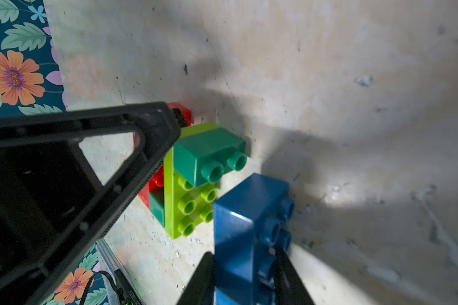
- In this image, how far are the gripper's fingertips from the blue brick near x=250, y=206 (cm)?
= 3.0
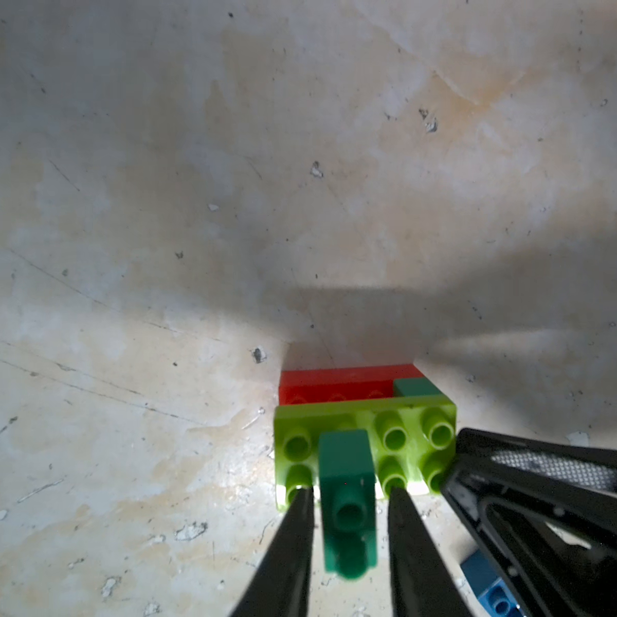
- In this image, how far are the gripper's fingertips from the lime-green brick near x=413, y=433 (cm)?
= 3.3
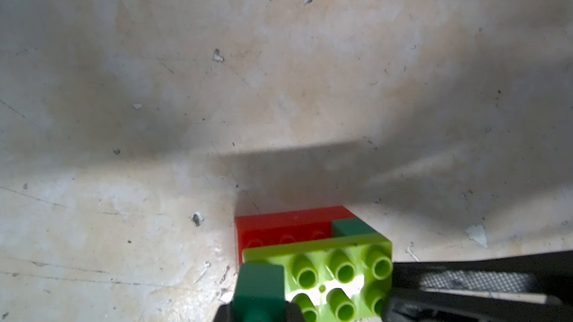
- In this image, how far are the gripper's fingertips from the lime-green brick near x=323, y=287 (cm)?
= 3.8
